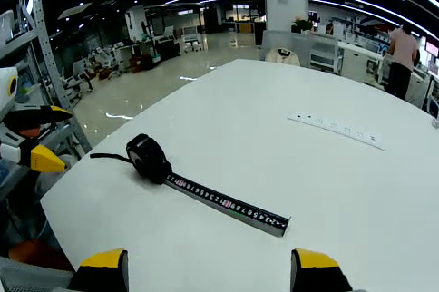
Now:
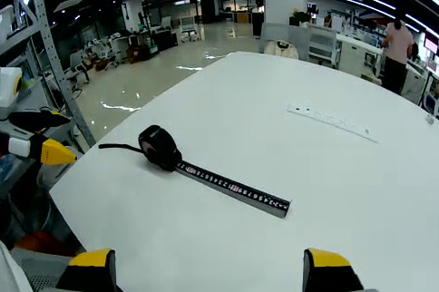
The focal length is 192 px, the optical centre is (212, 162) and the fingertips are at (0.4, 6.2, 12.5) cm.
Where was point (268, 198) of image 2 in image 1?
[263, 214]
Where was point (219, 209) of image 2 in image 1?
[211, 226]
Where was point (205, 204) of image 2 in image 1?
[196, 220]
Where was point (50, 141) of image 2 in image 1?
[39, 149]
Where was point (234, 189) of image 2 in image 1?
[226, 204]
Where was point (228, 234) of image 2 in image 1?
[218, 254]
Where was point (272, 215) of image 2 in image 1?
[268, 233]
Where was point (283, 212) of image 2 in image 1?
[280, 230]
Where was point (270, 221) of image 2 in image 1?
[266, 240]
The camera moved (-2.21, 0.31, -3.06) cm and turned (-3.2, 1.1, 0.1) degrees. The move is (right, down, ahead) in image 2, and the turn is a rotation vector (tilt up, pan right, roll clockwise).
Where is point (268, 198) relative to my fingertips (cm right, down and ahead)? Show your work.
Match in image 1: (263, 214)
Lens distortion: small
Without the rotation = (263, 214) rotated by (3.2, -1.1, -0.1) degrees = (259, 202)
Parallax in x = 259 - 268 = -9 px, too small to triangulate
Estimated depth: about 31.3 cm
Right of the camera: about 9.5 cm
Down from the camera: about 6.1 cm
From the fingertips = (right, down, depth) - fingertips = (9.5, 6.1, 31.3) - (0.4, 6.2, 12.5) = (9.1, -0.1, 18.8) cm
Between the fingers? no
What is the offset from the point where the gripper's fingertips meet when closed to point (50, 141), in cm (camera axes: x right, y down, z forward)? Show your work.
Match in image 1: (39, 149)
Lens distortion: too large to triangulate
Estimated depth: about 17.2 cm
Right of the camera: about -19.8 cm
Down from the camera: about -2.5 cm
From the fingertips = (right, down, depth) - fingertips = (-19.8, -2.5, 17.2) - (0.4, 6.2, 12.5) = (-20.2, -8.7, 4.7) cm
Between the fingers? no
